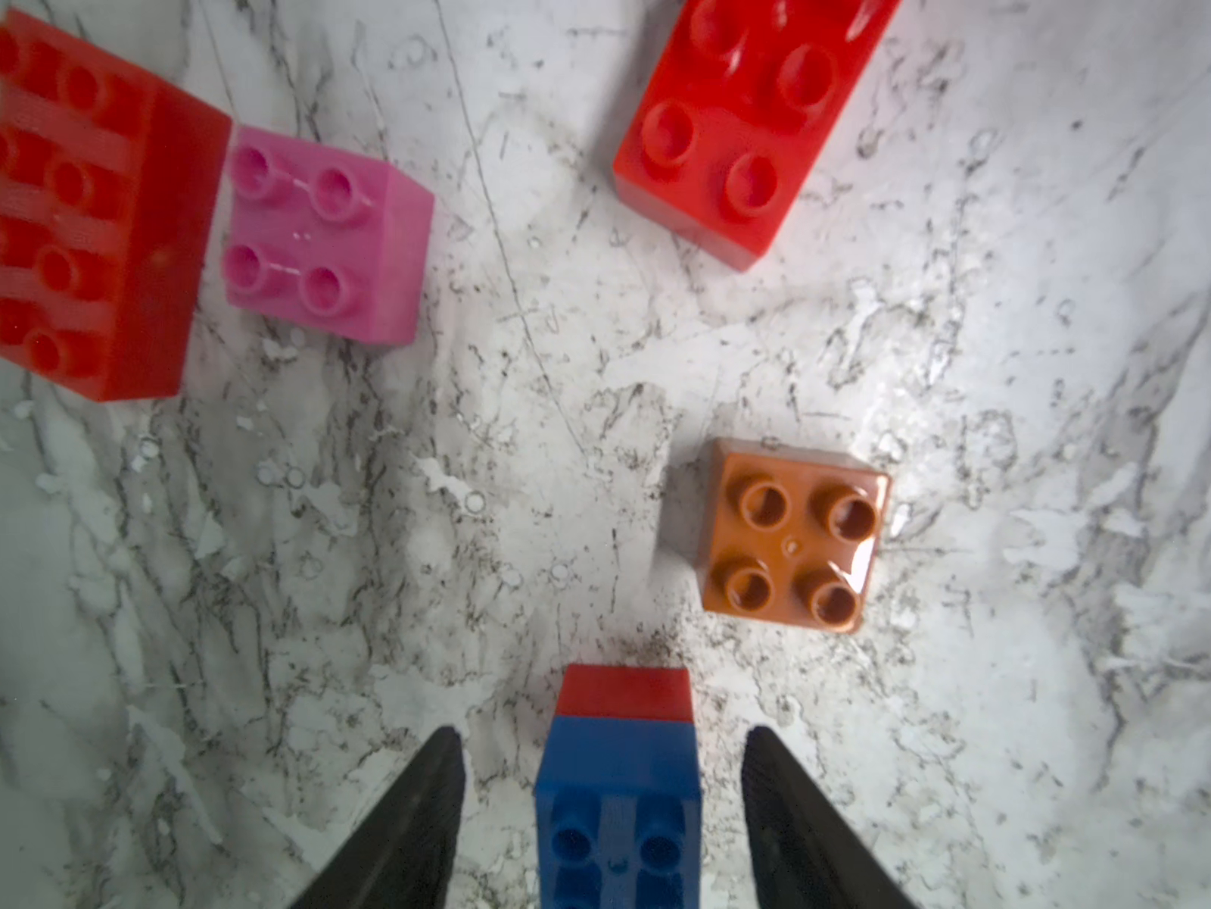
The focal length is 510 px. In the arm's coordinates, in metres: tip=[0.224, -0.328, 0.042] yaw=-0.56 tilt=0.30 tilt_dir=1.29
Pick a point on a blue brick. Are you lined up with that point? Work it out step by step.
Blue brick: at (619, 790)
Spot straight below the gripper: (593, 749)
Gap right in the picture ≈ 0.005 m
Gap up in the picture ≈ -0.003 m
Picture right, in the arm's axes = (cos(yaw), sin(yaw)) = (cos(-0.56), sin(-0.56)) = (0.847, -0.531)
Picture up, in the arm's axes = (-sin(yaw), cos(yaw)) = (0.531, 0.847)
Move = gap right · picture right + gap up · picture up = 0.005 · (0.847, -0.531) + (-0.003) · (0.531, 0.847) = (0.003, -0.005) m
New position = tip + move = (0.224, -0.328) + (0.003, -0.005) = (0.227, -0.333) m
Distance to move = √(0.003² + (-0.005)²) = 0.006 m
Lined up (within 0.02 m)? 0.006 < 0.02, so yes
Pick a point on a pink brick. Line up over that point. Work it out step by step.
Pink brick: at (331, 216)
Spot straight below the gripper: (593, 749)
Gap right in the picture ≈ -0.047 m
Gap up in the picture ≈ 0.092 m
Picture right, in the arm's axes = (cos(yaw), sin(yaw)) = (cos(-0.56), sin(-0.56)) = (0.847, -0.531)
Picture up, in the arm's axes = (-sin(yaw), cos(yaw)) = (0.531, 0.847)
Move = gap right · picture right + gap up · picture up = -0.047 · (0.847, -0.531) + 0.092 · (0.531, 0.847) = (0.009, 0.103) m
New position = tip + move = (0.224, -0.328) + (0.009, 0.103) = (0.233, -0.225) m
Distance to move = √(0.009² + 0.103²) = 0.103 m
Lined up to begin with (within 0.02 m)? 0.103 ≥ 0.02, so no
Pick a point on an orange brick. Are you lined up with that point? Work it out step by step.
Orange brick: at (796, 503)
Spot straight below the gripper: (593, 749)
Gap right in the picture ≈ 0.037 m
Gap up in the picture ≈ 0.042 m
Picture right, in the arm's axes = (cos(yaw), sin(yaw)) = (cos(-0.56), sin(-0.56)) = (0.847, -0.531)
Picture up, in the arm's axes = (-sin(yaw), cos(yaw)) = (0.531, 0.847)
Move = gap right · picture right + gap up · picture up = 0.037 · (0.847, -0.531) + 0.042 · (0.531, 0.847) = (0.054, 0.016) m
New position = tip + move = (0.224, -0.328) + (0.054, 0.016) = (0.278, -0.312) m
Distance to move = √(0.054² + 0.016²) = 0.056 m
Lined up (within 0.02 m)? 0.056 ≥ 0.02, so no
